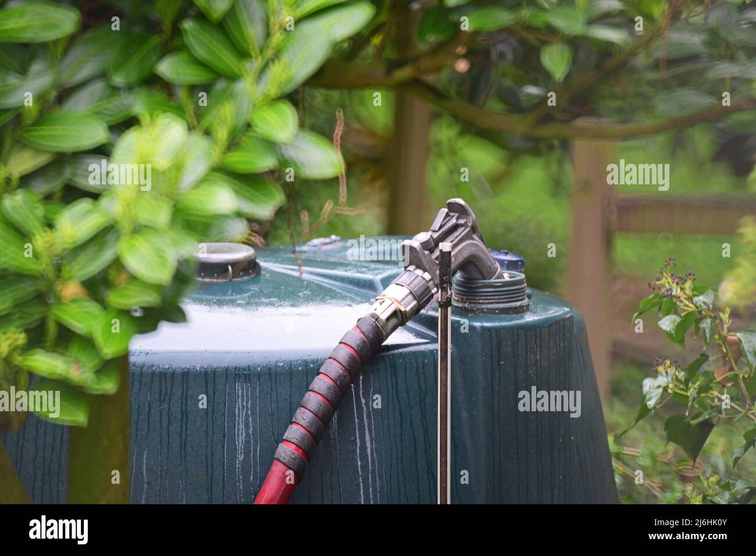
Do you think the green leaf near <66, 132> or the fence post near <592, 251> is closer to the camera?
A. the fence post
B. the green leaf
B.
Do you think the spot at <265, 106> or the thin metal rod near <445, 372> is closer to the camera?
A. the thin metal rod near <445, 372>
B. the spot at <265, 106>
B.
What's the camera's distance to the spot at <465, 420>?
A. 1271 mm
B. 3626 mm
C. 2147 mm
C.
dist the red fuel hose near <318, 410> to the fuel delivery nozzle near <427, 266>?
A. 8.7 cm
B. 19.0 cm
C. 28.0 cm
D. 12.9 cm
C.
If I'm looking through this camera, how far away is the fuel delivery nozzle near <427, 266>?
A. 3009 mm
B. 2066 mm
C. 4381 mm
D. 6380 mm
B.
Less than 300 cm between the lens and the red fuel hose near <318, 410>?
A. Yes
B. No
A.
